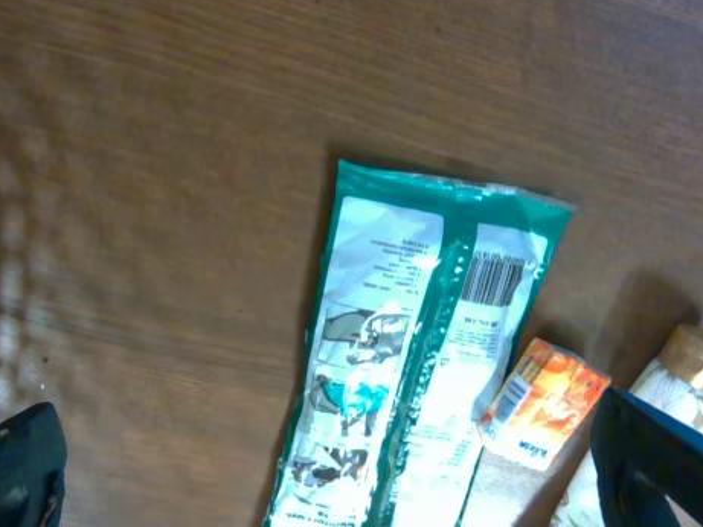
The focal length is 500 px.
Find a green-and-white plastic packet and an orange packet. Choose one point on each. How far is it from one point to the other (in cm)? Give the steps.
Green-and-white plastic packet: pixel (442, 242), depth ≈ 28.1 cm
Orange packet: pixel (551, 390), depth ≈ 29.7 cm
Gap in the image plane ≈ 11.3 cm
Depth gap = 29.7 - 28.1 = 1.6 cm
Distance = √(gap in the image plane² + depth gap²) = √(11.3² + 1.6²) = 11.4 cm
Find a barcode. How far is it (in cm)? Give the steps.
Position in the image: (493, 277)
Edge pixels: (487, 305), (497, 254)
Apparent size = √((497 - 487)² + (305 - 254)²) = 52 px
Real size ≈ 3.1 cm
Distance = focal length × real size / apparent size = 500 × 3.1 / 52 = 29.8 cm
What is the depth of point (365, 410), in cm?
30.8
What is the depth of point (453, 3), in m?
0.267
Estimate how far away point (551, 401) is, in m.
0.300
